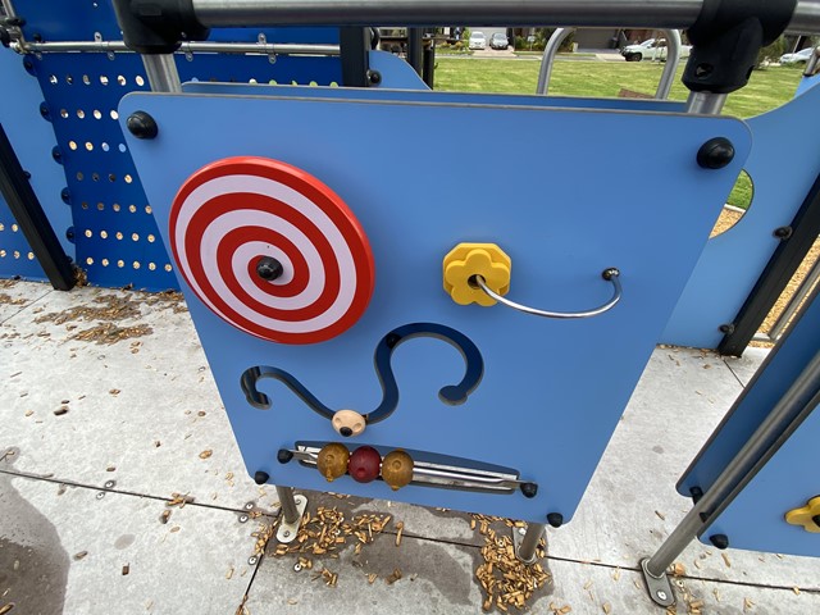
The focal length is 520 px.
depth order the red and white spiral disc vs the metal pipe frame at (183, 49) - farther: The metal pipe frame.
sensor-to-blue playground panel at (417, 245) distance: 73.0 cm.
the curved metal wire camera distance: 65.8 cm.
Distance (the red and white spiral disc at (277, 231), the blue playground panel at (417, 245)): 19.1 cm.
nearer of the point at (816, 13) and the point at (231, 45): The point at (816, 13).
